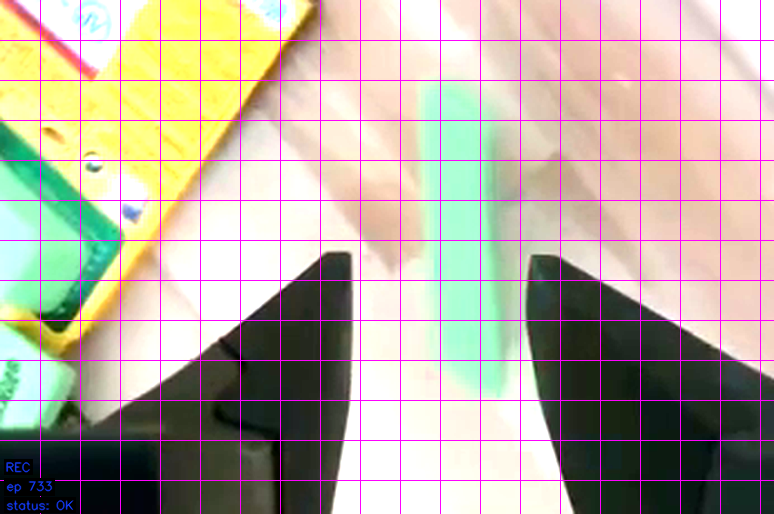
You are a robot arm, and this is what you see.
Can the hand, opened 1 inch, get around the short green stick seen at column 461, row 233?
yep
